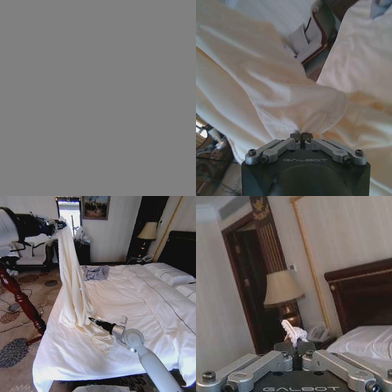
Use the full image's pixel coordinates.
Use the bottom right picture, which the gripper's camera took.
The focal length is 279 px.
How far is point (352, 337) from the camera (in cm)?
216.1
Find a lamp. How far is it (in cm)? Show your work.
Position in the image: (284, 289)
Endpoints: (266, 296), (297, 298)
Apparent span = √((297 − 266)² + (298 − 296)²) = 31 px
Actual span ≈ 31.7 cm
Distance from the camera = focal length × actual span ÷ apparent span = 279 × 31.7 ÷ 31 = 285.3 cm
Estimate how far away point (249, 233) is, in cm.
387.1
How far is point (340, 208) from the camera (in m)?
2.363
